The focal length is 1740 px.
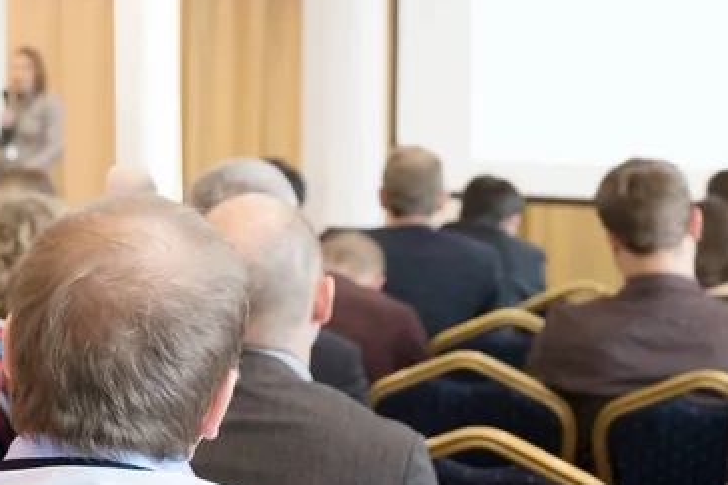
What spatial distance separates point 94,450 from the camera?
1.47m

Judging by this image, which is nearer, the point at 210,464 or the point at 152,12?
the point at 210,464

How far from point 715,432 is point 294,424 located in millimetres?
1111

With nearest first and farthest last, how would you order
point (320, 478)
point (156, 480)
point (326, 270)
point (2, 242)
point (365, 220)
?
point (156, 480)
point (320, 478)
point (2, 242)
point (326, 270)
point (365, 220)

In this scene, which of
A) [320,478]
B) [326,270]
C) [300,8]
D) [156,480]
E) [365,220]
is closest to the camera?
[156,480]

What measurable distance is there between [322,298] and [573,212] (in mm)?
7504

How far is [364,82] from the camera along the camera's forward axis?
9.55m

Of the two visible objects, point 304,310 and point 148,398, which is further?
point 304,310

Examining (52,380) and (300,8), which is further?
(300,8)

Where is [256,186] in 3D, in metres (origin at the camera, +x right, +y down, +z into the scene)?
(-0.29, -0.15, 4.64)

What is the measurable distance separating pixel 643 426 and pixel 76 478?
7.10ft

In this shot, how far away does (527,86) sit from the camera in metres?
10.3

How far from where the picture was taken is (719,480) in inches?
133

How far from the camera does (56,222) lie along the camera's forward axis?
1.55m

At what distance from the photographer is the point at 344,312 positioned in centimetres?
444

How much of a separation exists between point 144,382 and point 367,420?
1.09 meters

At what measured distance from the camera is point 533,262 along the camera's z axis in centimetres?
674

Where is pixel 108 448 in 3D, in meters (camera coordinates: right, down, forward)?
(-0.21, 0.17, 1.47)

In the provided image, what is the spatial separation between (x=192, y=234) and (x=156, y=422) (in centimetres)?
17

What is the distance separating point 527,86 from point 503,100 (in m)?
0.17

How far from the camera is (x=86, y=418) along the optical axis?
4.78 ft

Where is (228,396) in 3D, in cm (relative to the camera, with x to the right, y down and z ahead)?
(-12, 14, 158)

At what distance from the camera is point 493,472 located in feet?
9.02
